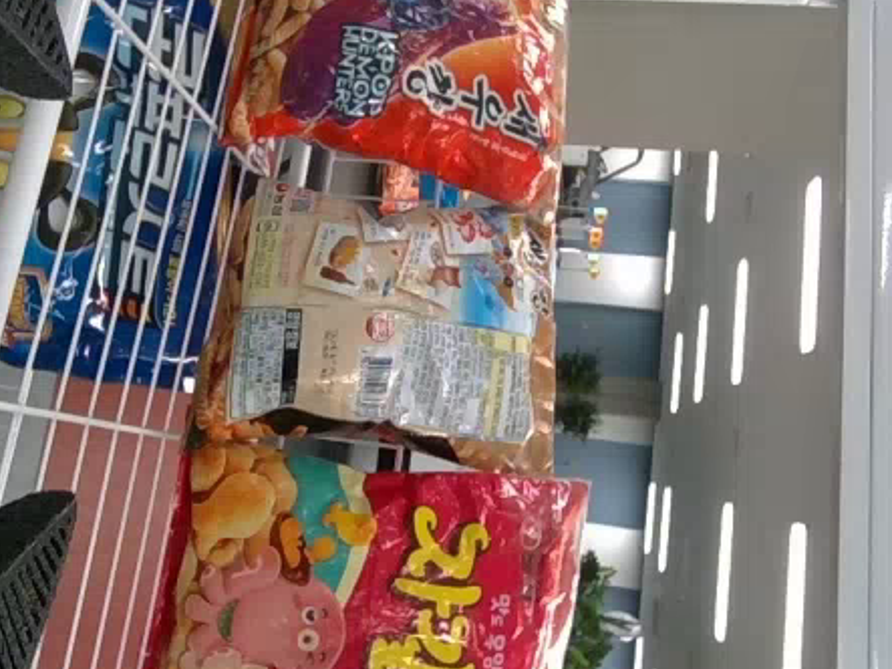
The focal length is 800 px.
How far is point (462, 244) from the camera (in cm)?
44.8
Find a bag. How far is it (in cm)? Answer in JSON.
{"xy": [381, 617], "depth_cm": 38.5}
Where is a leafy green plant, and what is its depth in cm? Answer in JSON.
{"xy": [582, 657], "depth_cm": 730.5}
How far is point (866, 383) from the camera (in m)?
0.434
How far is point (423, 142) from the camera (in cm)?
43.9
